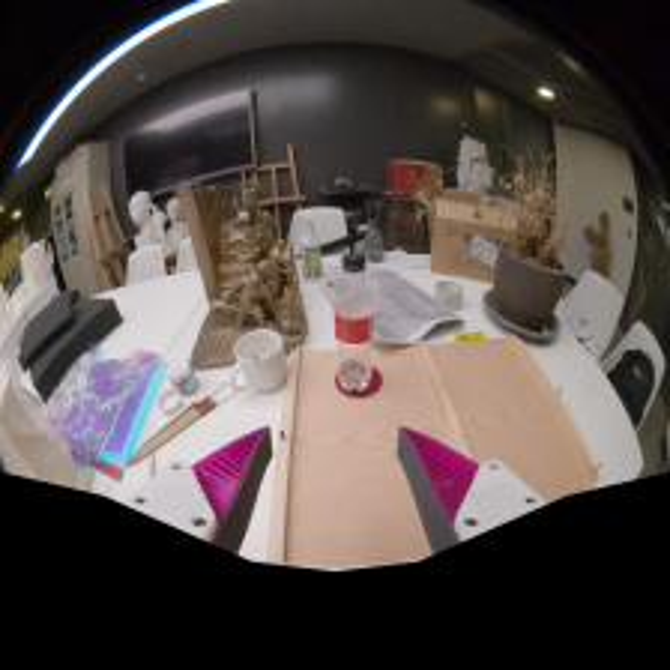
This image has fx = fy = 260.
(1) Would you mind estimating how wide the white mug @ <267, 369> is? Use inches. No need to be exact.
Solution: 3 in
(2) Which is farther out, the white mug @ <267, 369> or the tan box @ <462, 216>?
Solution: the tan box
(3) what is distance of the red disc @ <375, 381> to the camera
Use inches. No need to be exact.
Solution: 19 in
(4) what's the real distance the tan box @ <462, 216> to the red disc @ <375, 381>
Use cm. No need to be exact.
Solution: 67 cm
